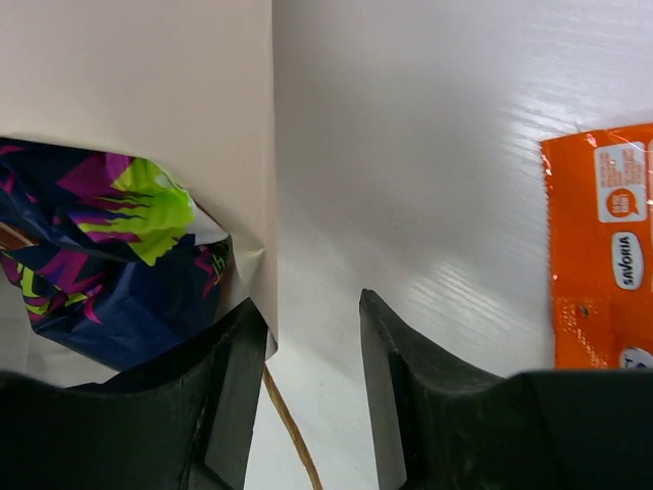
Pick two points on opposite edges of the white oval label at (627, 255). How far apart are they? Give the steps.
Actual span ≈ 2.1 cm
Opposite edges: (627, 232), (627, 289)
Span in the image = 289 - 232 = 57 px
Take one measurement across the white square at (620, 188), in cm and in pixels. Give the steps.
Actual span ≈ 2.7 cm
Opposite edges: (619, 145), (622, 221)
Span in the image = √((622 - 619)² + (221 - 145)²) = 76 px
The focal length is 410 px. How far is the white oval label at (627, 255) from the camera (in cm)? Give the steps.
Depth = focal length · actual span / span in the image = 410 · 2.1 / 57 = 15.1 cm
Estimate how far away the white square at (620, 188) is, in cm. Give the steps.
Depth = focal length · actual span / span in the image = 410 · 2.7 / 76 = 14.6 cm
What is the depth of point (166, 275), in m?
0.138
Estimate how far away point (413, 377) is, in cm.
7.1
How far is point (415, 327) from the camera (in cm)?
20.5
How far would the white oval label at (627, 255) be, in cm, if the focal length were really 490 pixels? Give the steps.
Depth = focal length · actual span / span in the image = 490 · 2.1 / 57 = 18.1 cm
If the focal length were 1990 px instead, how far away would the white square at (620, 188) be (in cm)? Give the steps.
Depth = focal length · actual span / span in the image = 1990 · 2.7 / 76 = 70.7 cm
